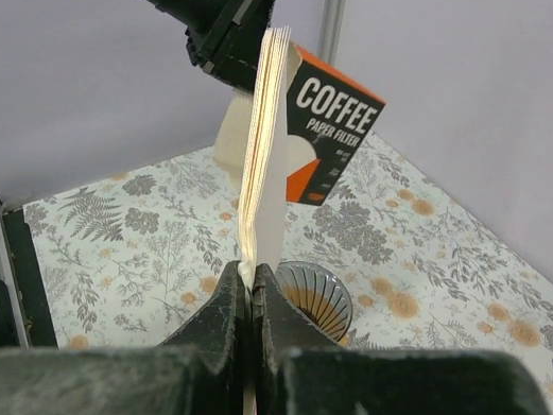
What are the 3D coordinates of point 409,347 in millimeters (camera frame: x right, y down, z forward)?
(184, 195, 579)

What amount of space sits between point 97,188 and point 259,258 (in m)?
0.71

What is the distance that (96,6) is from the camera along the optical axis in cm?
63.5

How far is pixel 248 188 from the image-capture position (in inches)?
5.01

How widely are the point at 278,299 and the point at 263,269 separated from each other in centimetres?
2.9

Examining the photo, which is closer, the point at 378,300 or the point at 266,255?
the point at 266,255

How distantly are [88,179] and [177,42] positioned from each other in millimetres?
323

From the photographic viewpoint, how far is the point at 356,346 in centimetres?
57.4

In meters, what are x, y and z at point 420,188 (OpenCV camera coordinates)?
(0.274, -0.036, 0.808)

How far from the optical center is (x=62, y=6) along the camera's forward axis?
610 mm

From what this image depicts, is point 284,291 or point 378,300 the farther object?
point 378,300

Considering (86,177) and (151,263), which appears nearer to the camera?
(151,263)

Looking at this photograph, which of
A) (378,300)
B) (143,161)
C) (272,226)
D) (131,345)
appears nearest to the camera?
(272,226)

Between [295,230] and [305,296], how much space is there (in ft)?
0.78

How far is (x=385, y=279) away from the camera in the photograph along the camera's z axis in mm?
657

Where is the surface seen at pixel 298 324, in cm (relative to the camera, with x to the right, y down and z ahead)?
(0.5, 2.6, 9.1)

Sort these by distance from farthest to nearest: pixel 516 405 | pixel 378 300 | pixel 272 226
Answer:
pixel 378 300 → pixel 272 226 → pixel 516 405

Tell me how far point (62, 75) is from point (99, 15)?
0.12 metres

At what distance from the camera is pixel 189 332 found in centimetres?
8.5

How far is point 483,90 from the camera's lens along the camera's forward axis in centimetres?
67.3

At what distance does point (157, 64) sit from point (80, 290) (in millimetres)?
418

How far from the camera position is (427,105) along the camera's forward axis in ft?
2.55

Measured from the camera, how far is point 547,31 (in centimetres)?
57.0
